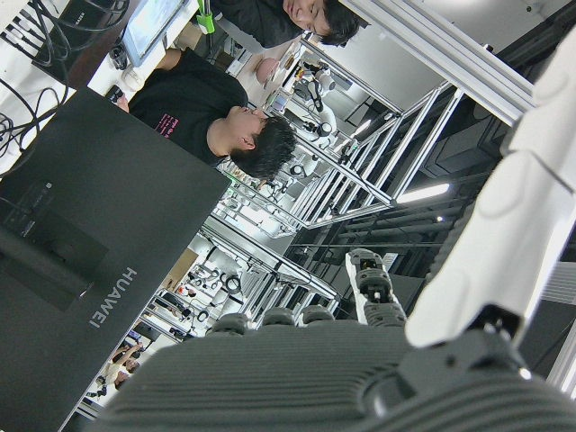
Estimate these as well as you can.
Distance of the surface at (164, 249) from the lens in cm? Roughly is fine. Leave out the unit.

69

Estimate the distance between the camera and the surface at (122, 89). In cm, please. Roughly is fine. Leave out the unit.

111

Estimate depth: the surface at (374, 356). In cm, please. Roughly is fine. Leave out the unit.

9

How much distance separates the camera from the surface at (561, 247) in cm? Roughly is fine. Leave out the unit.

8

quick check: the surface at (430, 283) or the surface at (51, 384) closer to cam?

surface at (430, 283)

